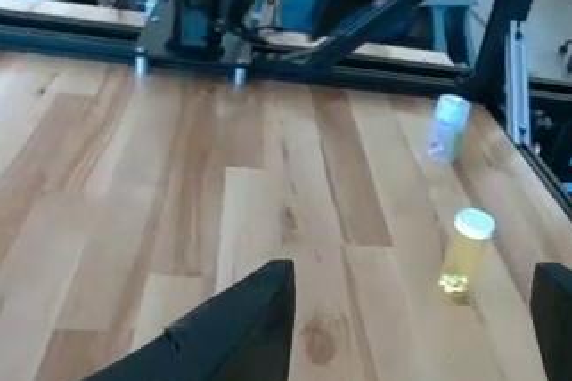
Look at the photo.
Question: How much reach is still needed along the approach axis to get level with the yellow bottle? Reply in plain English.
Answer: 10.3 in ahead.

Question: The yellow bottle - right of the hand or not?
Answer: yes

